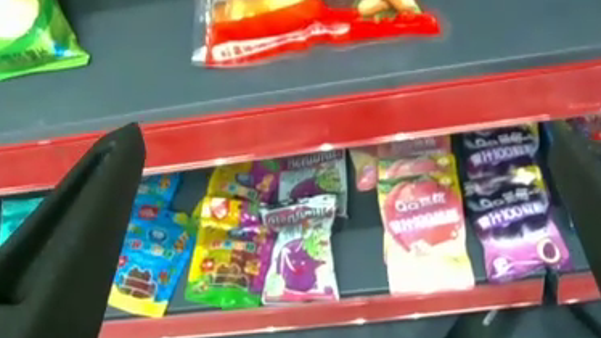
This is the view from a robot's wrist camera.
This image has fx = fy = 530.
So how far away from us is the surface at (298, 335) in this picture (meters)?
1.069
closer one? the surface at (179, 24) / the hanging sachets at (298, 240)
surface at (179, 24)
Distance of the surface at (198, 237) from the lens (meters)?
0.777
So how far away from us is the surface at (587, 156) in this picture (meters)?
0.110
